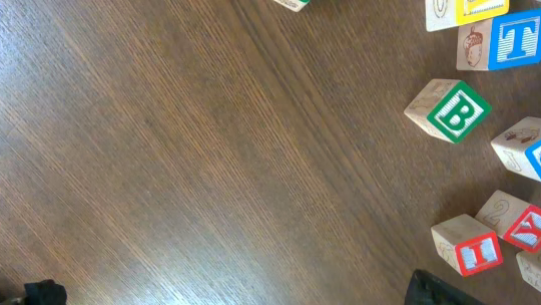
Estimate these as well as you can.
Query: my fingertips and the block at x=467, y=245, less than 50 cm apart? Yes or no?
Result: yes
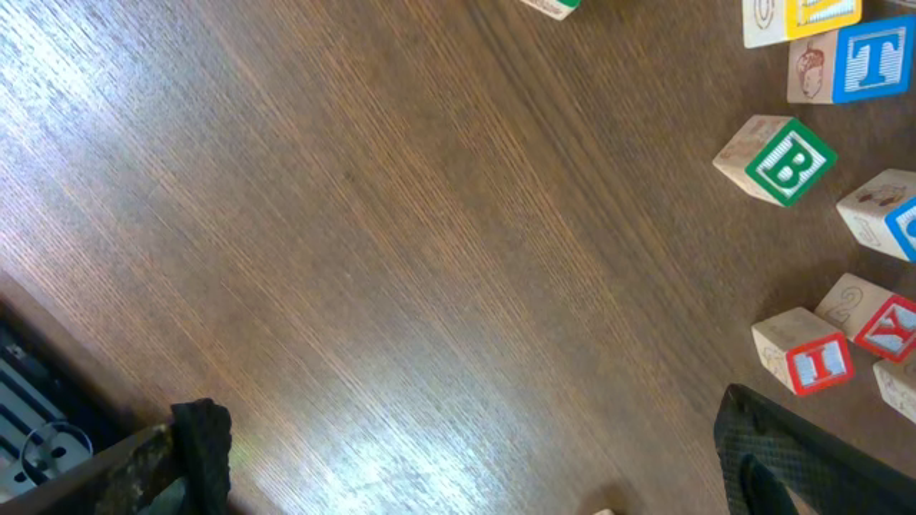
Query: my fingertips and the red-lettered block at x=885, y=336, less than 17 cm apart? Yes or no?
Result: no
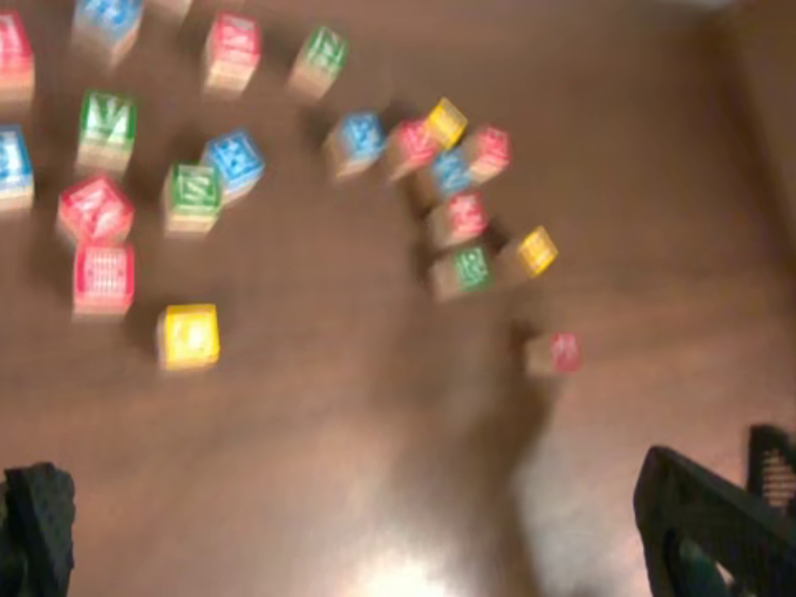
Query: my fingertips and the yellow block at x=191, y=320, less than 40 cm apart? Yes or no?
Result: yes
